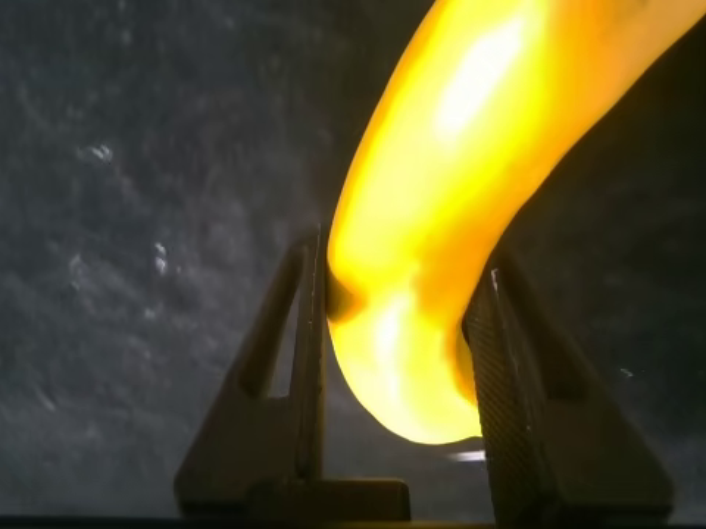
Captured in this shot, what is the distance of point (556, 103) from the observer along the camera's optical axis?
0.269 feet

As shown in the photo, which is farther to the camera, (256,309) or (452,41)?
(256,309)

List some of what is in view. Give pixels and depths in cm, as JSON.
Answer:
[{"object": "banana", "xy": [464, 191], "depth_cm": 9.2}]

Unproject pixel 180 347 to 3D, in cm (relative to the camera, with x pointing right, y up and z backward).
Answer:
(-6.2, -3.0, -17.1)

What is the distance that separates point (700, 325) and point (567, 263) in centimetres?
5.1

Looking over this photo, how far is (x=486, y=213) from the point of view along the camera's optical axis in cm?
9.7

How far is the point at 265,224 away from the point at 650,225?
4.07 inches

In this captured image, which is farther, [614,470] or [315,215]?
[315,215]

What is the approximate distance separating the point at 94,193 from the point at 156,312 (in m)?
0.05

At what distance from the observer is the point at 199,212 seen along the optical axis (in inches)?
5.25

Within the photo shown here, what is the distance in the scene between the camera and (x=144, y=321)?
164 millimetres

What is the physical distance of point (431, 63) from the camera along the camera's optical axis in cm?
8.3

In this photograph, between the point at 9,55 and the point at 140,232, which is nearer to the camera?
the point at 9,55

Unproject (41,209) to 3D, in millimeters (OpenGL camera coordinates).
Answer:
(-89, 16, -137)

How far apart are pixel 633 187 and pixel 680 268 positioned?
0.03m

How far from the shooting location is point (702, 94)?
0.337ft

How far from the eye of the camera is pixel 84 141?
0.12 metres

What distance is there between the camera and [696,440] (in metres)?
0.18
